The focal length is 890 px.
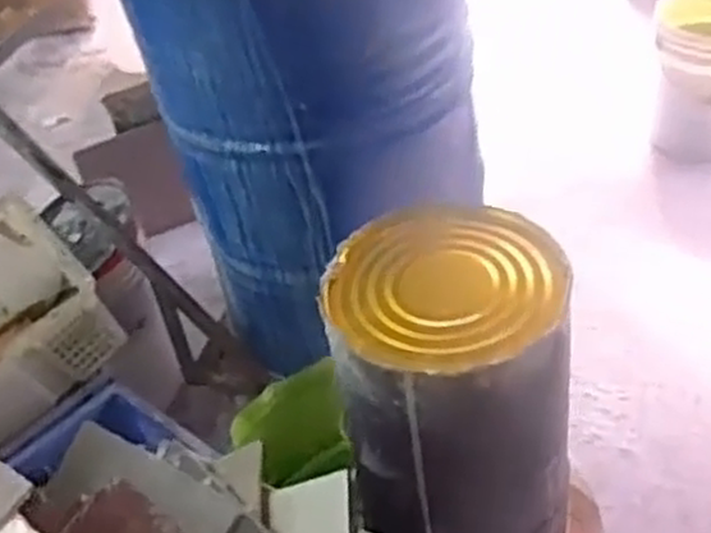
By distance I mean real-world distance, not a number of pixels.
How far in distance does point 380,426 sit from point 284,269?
604mm

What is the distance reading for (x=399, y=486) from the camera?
1042 millimetres

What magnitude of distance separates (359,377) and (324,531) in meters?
0.277

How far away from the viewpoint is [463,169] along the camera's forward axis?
161.4 cm

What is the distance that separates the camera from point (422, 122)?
4.993 ft

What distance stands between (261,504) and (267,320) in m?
0.546

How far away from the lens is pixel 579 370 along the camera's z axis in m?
1.933

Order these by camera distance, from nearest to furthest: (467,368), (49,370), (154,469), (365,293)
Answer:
(467,368)
(365,293)
(154,469)
(49,370)

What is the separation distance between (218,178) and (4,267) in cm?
41.3

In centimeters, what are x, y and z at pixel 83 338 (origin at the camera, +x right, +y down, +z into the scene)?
(-44.4, 11.7, 149.0)

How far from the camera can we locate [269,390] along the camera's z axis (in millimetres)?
1566

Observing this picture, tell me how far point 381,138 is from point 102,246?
71.5 centimetres

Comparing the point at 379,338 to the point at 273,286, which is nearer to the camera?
the point at 379,338

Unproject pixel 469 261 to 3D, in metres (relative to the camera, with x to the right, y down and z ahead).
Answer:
(0.129, -0.006, 0.996)

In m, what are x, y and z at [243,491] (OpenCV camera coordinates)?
(-0.150, 0.303, 1.214)

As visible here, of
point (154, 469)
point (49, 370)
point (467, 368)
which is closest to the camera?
point (467, 368)

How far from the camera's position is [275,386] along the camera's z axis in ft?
5.197

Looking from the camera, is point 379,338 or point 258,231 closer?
point 379,338

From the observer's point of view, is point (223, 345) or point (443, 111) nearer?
point (443, 111)

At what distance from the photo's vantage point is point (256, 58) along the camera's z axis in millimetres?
1268

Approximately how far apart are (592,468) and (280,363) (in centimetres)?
64.8

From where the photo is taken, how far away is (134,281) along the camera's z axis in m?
1.864

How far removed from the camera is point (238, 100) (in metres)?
1.342
